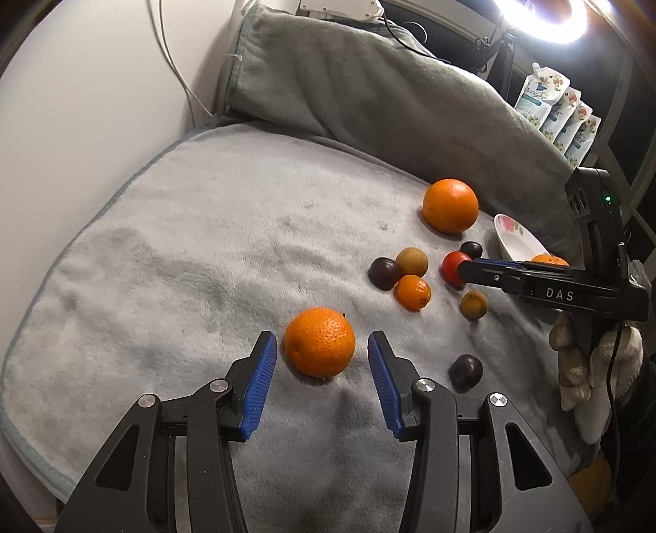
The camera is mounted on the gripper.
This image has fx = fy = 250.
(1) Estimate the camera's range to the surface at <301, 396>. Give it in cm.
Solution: Looks like 11.9 cm.
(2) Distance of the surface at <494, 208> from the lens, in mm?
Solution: Its depth is about 373 mm.
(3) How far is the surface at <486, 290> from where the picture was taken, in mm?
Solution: Approximately 228 mm.
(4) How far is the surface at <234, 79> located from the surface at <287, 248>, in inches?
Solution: It comes to 9.9 in.
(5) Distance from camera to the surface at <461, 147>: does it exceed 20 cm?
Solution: Yes
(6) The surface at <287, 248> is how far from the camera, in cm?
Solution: It's about 18.6 cm away.
